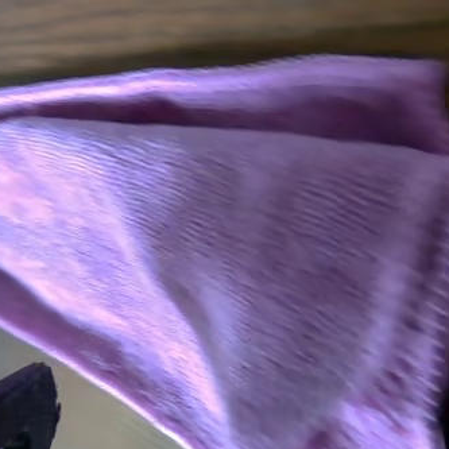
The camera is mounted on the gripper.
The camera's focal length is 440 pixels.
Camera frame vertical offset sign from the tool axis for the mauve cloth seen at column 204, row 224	up
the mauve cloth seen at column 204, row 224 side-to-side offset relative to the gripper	left: 1.0 centimeters
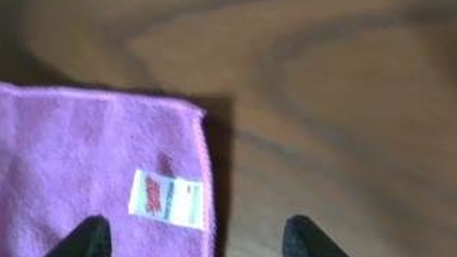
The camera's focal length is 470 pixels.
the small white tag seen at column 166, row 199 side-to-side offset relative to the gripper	left: 1.3 centimeters
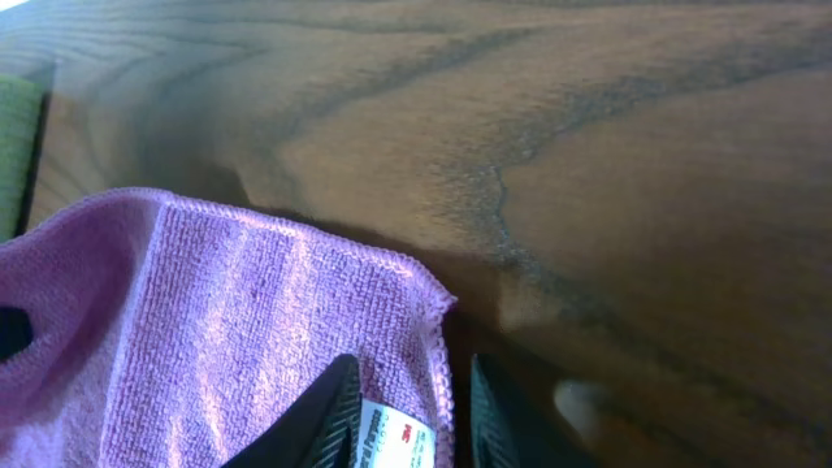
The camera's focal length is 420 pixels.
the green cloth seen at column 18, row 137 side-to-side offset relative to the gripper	left: 28.4 centimeters
